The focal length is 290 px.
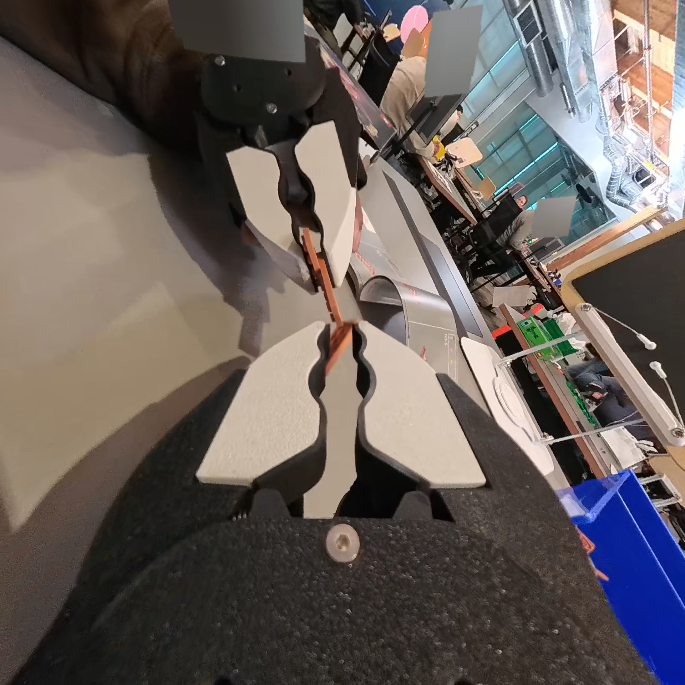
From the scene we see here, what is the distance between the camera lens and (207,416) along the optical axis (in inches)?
3.07

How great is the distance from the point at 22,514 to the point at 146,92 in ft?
0.870

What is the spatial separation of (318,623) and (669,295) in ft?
1.951

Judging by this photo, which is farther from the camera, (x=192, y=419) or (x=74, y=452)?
(x=74, y=452)

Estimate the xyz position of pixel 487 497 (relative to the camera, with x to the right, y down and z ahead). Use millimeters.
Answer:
(31, 33, 62)

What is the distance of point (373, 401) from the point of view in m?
0.085

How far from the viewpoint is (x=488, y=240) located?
3.516 metres

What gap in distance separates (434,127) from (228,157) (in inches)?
80.88

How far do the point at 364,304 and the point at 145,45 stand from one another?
0.852 feet

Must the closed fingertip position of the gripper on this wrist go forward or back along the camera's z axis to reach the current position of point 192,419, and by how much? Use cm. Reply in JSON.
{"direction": "back", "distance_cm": 6.7}

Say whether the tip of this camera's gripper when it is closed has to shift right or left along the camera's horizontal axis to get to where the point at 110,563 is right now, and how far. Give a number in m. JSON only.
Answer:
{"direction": "left", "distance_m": 0.040}

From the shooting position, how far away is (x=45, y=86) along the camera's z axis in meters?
0.189

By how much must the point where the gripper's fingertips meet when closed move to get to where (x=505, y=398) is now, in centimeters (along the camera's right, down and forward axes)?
(26.0, 9.7, 31.3)

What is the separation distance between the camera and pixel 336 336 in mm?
151

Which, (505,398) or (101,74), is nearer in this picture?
(101,74)

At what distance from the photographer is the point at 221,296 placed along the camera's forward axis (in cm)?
20.1

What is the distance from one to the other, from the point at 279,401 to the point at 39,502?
102 mm

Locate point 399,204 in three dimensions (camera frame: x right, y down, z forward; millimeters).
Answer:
(127, -305, 638)

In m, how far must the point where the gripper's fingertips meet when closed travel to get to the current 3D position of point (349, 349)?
0.125

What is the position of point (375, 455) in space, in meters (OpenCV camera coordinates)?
(0.008, 0.027, 0.070)

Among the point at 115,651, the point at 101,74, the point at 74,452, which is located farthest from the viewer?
the point at 101,74

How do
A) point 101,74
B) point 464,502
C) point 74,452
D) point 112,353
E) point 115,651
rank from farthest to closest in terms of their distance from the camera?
point 101,74 → point 112,353 → point 74,452 → point 464,502 → point 115,651

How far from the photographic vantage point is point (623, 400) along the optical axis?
5.572 feet

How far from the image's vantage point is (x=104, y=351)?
0.458 feet

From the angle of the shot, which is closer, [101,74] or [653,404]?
[101,74]

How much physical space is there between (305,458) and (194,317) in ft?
0.478

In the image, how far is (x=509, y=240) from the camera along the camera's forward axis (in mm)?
3432
